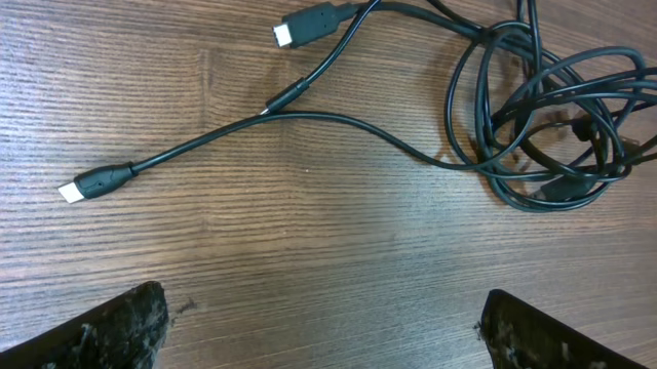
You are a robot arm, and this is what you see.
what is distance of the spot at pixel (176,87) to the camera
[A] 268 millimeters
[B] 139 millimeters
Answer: [B]
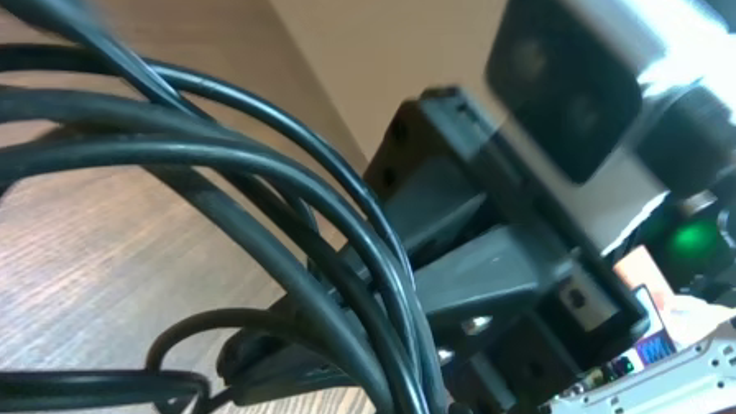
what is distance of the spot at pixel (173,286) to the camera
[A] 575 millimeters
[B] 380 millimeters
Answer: [B]
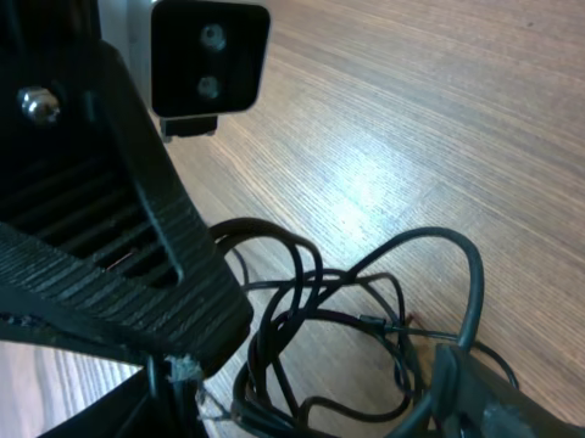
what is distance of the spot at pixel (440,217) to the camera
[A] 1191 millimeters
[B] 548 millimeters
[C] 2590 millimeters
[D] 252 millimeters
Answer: [D]
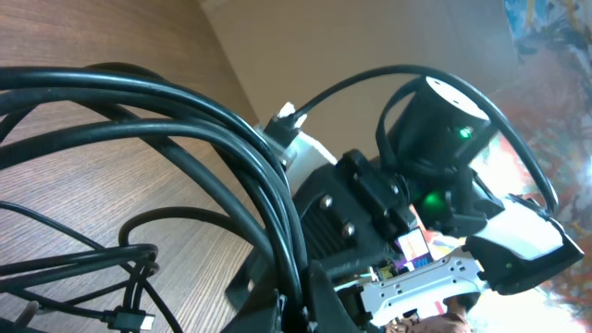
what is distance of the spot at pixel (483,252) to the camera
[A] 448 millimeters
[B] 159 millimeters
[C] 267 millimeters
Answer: [A]
